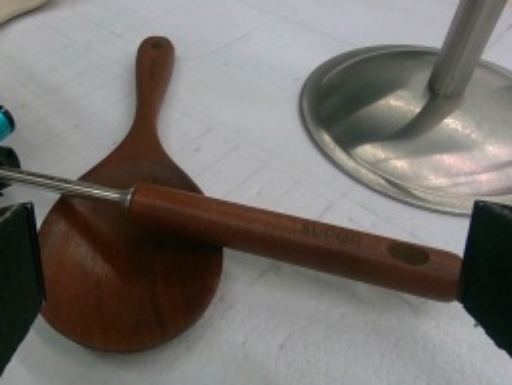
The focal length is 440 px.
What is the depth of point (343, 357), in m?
0.156
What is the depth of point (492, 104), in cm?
23.9
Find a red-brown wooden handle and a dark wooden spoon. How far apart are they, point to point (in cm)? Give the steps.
Red-brown wooden handle: pixel (300, 236), depth: about 15.7 cm
Dark wooden spoon: pixel (118, 262), depth: about 16.9 cm
Gap in the image plane: about 6.8 cm
Depth gap = 16.9 - 15.7 = 1.2 cm
Total distance = sqrt(gap in the image plane^2 + depth gap^2) = sqrt(6.8^2 + 1.2^2) = 6.9 cm
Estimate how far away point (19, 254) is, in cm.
8.1
